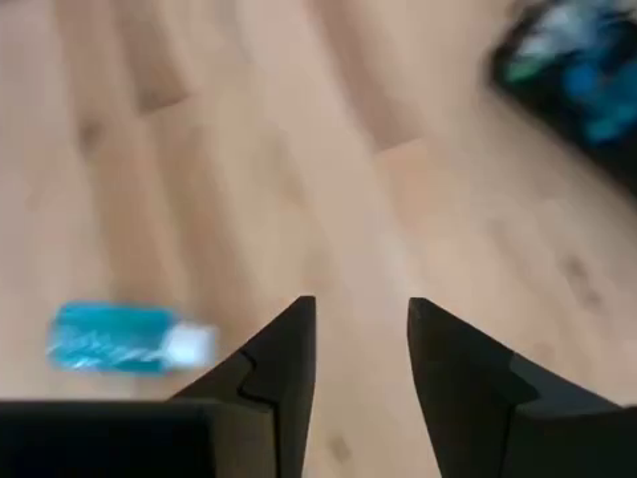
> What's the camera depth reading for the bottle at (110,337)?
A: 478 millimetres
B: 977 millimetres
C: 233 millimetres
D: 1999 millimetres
C
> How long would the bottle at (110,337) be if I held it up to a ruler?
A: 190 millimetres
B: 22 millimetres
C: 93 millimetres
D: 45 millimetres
C
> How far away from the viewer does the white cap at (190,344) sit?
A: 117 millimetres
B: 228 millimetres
B
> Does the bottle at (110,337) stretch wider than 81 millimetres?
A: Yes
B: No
B
